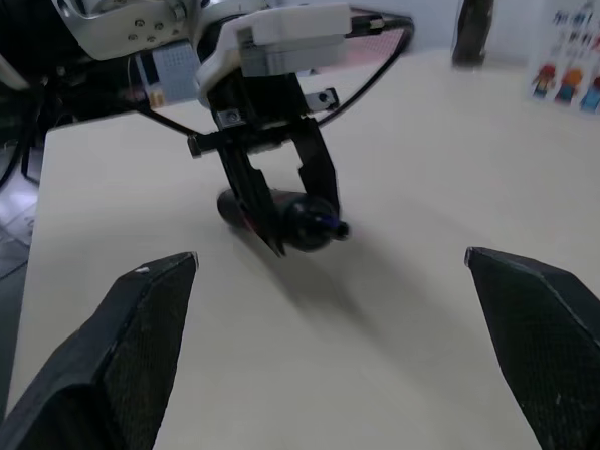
The estimated depth of pixel (364, 343) from the camera is 9 inches.
Seen from the camera, of pixel (52, 174) and pixel (28, 91) the further one is pixel (52, 174).
The distance from the camera to pixel (51, 72) is 10 inches.
Along the camera's viewing axis, pixel (245, 94) is 9 inches out.
The picture puts pixel (231, 157) at a depth of 9 inches.
Relative to the camera, pixel (329, 328) sits at a depth of 10 inches.
